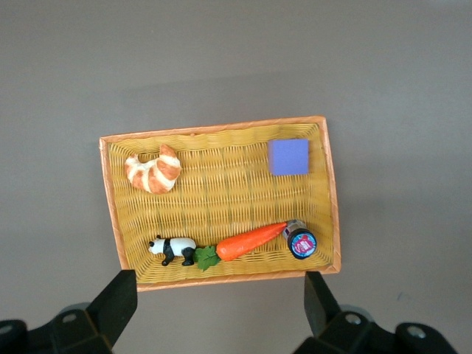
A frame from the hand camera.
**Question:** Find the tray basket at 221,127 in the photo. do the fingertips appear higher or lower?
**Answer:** lower

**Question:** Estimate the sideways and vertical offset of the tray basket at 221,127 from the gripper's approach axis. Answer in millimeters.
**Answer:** left by 19mm; up by 124mm

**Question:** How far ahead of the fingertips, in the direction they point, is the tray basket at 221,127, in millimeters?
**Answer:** 339mm

